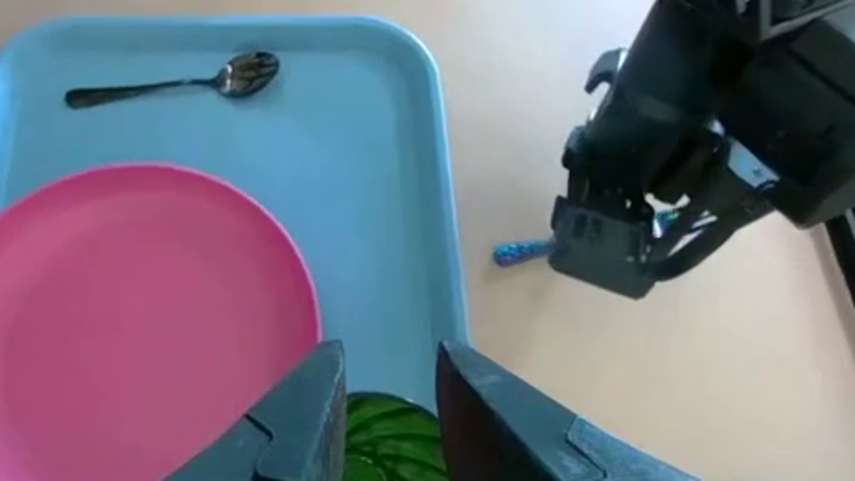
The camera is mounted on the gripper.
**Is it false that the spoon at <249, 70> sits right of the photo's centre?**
Yes

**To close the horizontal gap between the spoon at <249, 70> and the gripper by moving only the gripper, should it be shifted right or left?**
Left

